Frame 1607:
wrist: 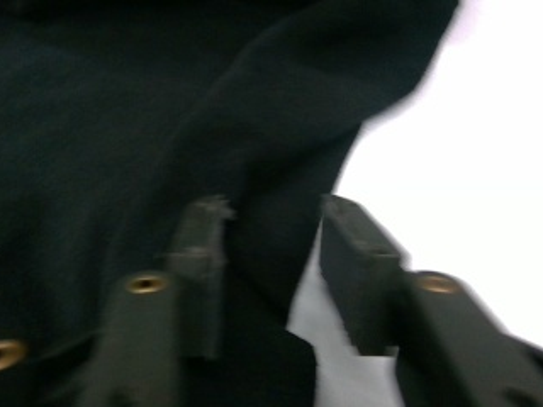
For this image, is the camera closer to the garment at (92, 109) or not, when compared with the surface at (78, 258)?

nope

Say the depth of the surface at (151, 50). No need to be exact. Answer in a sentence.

That's 18 cm.

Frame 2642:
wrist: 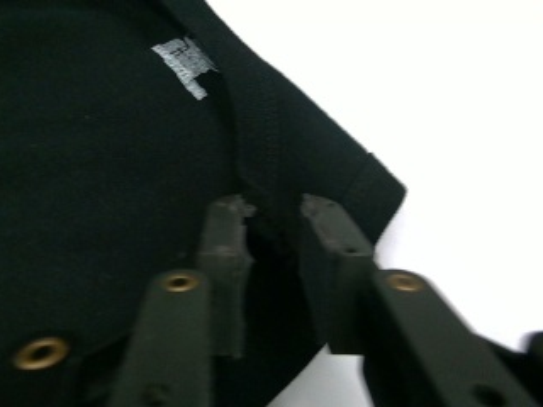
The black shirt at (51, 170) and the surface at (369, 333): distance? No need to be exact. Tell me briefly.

9 cm or so.

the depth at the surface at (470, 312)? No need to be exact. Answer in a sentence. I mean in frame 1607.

I'd estimate 6 cm.

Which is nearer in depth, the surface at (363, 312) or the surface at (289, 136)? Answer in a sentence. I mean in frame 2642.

The nearer one is the surface at (363, 312).

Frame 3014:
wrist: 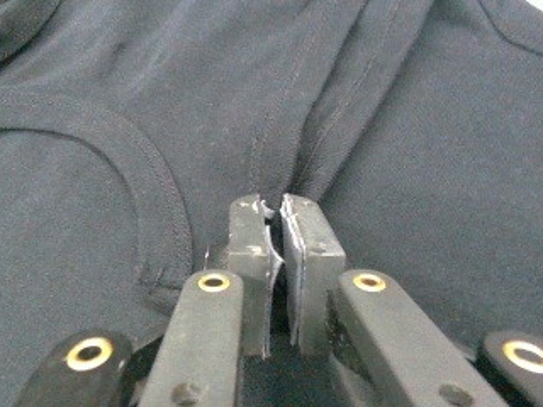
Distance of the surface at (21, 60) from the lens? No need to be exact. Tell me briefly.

Close to 17 cm.

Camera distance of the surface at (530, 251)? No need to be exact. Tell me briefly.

Maybe 10 cm.

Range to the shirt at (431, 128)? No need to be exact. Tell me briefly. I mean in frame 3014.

14 cm.

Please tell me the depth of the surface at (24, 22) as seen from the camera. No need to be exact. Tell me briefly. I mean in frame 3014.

18 cm from the camera.

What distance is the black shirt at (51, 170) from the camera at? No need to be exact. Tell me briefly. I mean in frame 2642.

About 9 cm.

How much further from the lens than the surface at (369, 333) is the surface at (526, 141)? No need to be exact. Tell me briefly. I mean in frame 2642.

9 cm, approximately.

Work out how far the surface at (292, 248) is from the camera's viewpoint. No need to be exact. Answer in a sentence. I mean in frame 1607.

I'd say 13 cm.

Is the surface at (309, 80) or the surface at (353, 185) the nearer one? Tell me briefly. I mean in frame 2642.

Should be the surface at (353, 185).

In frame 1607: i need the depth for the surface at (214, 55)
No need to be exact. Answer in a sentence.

Its depth is about 18 cm.

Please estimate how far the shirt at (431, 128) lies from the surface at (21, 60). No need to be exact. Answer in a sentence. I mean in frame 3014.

It's about 19 cm.

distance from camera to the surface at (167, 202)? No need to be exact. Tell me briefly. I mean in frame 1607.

Estimated at 13 cm.

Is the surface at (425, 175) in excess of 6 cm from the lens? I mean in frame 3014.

yep

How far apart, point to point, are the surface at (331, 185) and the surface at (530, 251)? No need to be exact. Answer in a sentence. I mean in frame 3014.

The distance is about 6 cm.

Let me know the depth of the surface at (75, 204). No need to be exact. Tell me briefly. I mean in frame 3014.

12 cm from the camera.

